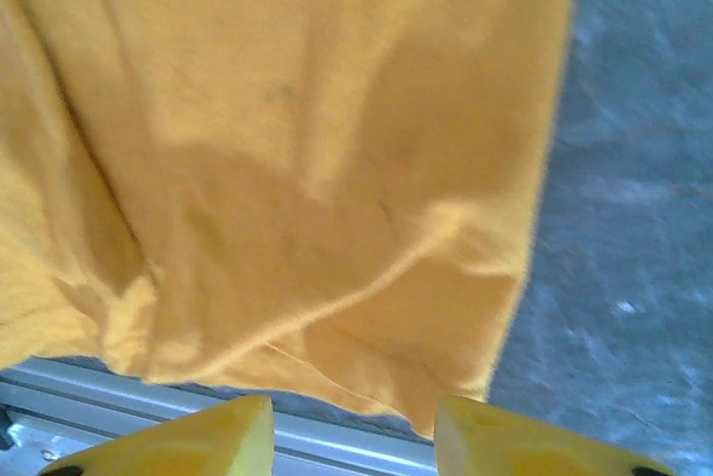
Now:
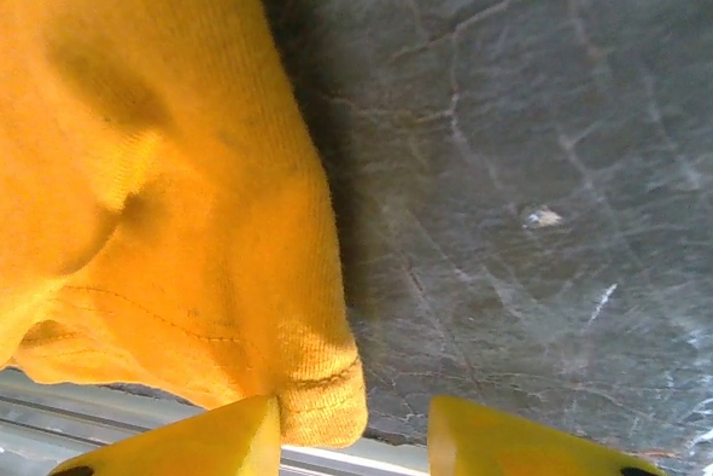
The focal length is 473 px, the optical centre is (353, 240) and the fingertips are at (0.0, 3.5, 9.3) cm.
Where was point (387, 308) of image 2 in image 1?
[513, 347]
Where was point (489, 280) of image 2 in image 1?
[584, 337]
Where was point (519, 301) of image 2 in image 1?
[598, 351]
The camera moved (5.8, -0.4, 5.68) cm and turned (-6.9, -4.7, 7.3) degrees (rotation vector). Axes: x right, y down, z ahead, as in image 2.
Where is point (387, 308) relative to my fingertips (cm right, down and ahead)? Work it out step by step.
In image 1: (513, 347)
Lens distortion: small
Corrected for the turn = (513, 347) rotated by (6.9, 4.7, -7.3) degrees = (563, 267)
Shift in x = 563 − 387 = 176 px
Pixels from centre = 563 − 353 = 210 px
Depth = (focal length × move right − pixels from centre × move ahead) / shift = (473 × 5.8 − 210 × 5.68) / 176 = (2743.4 − 1192.8) / 176 = 1550.6 / 176 = 8.8 cm
Right of the camera = (x − centre x) × depth / focal length = (387 − 353) × 8.8 / 473 = 0.6 cm
Down from the camera = (y − centre y) × depth / focal length = (308 − 240) × 8.8 / 473 = 1.3 cm
From the fingertips = (right, down, depth) − fingertips = (0.6, 1.3, 8.8) − (0.0, 3.5, 9.3) = (0.6, -2.2, -0.5) cm
Would the fingertips close on that exact spot? no
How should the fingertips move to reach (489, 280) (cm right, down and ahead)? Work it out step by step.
In image 1: (584, 337)
Lens distortion: small
Corrected for the turn = (584, 337) rotated by (6.9, 4.7, -7.3) degrees = (638, 249)
Shift in x = 638 − 489 = 149 px
Pixels from centre = 638 − 353 = 285 px
Depth = (focal length × move right − pixels from centre × move ahead) / shift = (473 × 5.8 − 285 × 5.68) / 149 = (2743.4 − 1618.8) / 149 = 1124.6 / 149 = 7.5 cm
Right of the camera = (x − centre x) × depth / focal length = (489 − 353) × 7.5 / 473 = 2.2 cm
Down from the camera = (y − centre y) × depth / focal length = (280 − 240) × 7.5 / 473 = 0.6 cm
From the fingertips = (right, down, depth) − fingertips = (2.2, 0.6, 7.5) − (0.0, 3.5, 9.3) = (2.2, -2.9, -1.8) cm
Would the fingertips close on that exact spot? no
